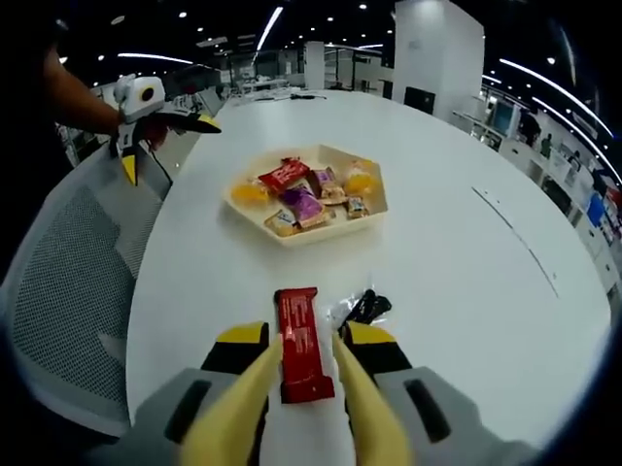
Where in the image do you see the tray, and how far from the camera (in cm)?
[309, 233], 19.6 cm

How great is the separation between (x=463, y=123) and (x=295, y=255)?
3.228 m

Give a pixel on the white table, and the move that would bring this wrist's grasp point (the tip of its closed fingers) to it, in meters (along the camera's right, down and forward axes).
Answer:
(466, 282), offset (0.165, -0.003, 0.045)

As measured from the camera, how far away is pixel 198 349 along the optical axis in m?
0.135

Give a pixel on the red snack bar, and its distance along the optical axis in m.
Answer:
(299,330), 0.139 m

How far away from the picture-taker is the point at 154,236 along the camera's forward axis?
231 mm

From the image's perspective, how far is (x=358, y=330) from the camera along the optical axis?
0.093 m

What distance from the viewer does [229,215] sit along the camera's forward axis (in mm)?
256

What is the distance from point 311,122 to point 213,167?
35.7cm

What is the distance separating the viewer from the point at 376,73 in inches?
167.71

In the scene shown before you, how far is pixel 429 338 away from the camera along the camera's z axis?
138 mm

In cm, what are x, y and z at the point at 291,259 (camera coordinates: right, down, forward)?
(-1.7, 2.5, 20.4)

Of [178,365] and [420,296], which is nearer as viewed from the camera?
[178,365]

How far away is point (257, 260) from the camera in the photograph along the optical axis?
0.667 ft

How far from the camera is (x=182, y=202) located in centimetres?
28.4

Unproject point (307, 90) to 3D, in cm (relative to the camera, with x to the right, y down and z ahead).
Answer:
(-0.6, -117.1, 135.9)

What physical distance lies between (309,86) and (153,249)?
255.37 inches

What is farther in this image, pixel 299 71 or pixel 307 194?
pixel 299 71

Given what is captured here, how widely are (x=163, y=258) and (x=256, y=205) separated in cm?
13.6
